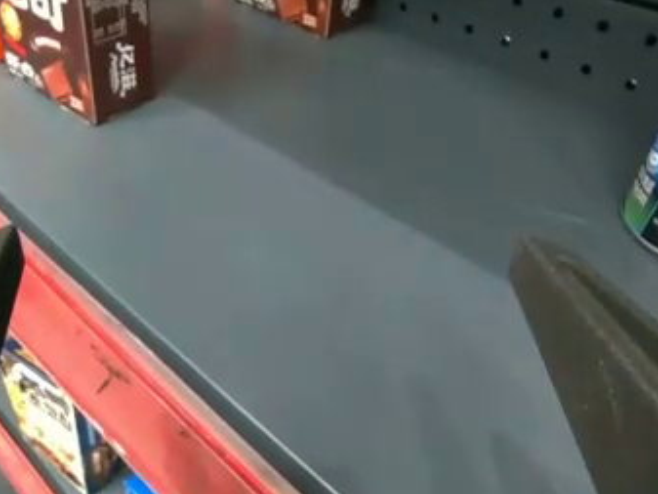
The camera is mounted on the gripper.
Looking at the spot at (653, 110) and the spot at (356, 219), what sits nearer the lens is the spot at (356, 219).
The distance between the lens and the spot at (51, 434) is 577 millimetres.
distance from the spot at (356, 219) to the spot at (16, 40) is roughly 225 millimetres
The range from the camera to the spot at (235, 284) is 274 millimetres.
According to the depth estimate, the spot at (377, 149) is 358 millimetres from the camera.
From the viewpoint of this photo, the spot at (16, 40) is 356 millimetres away.
